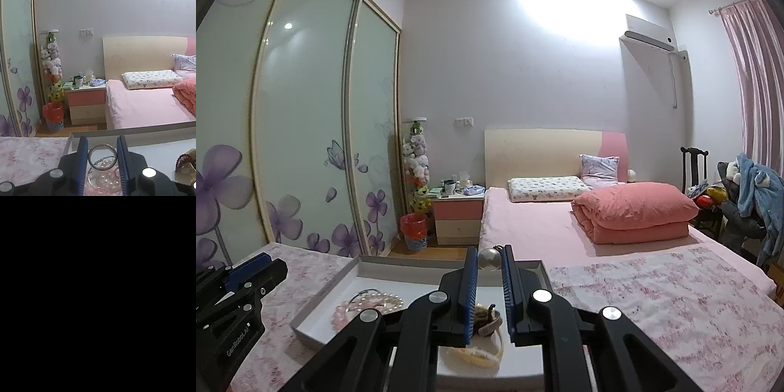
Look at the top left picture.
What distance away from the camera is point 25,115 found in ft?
5.64

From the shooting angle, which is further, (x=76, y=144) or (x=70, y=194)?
(x=76, y=144)

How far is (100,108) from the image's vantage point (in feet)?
6.51

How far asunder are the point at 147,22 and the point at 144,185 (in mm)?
2312

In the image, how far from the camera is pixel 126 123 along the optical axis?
1106 millimetres

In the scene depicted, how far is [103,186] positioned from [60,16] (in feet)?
7.29

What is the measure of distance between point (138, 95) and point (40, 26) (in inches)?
61.93

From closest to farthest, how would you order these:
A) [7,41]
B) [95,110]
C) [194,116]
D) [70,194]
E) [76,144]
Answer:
[70,194] → [76,144] → [194,116] → [7,41] → [95,110]

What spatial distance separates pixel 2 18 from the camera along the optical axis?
3.965 ft

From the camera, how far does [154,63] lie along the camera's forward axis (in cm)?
210.5

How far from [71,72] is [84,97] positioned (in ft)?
1.55

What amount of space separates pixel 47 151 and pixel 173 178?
264mm

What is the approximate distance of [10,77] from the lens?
1445mm

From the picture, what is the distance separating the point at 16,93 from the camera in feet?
5.08

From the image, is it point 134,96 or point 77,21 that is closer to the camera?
point 134,96

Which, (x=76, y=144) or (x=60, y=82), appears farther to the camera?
(x=60, y=82)

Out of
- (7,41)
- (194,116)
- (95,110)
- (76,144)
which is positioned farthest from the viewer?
(95,110)

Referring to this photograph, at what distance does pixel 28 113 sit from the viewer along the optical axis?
5.919 ft

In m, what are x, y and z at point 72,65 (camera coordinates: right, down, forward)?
(-0.331, -0.425, 2.206)

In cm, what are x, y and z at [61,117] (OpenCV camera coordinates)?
(-43.3, 23.0, 195.4)

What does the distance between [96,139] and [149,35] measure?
2.07 meters

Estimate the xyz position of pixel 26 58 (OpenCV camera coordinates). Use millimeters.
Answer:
(-839, -467, 1825)

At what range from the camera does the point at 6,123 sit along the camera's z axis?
135.0 cm
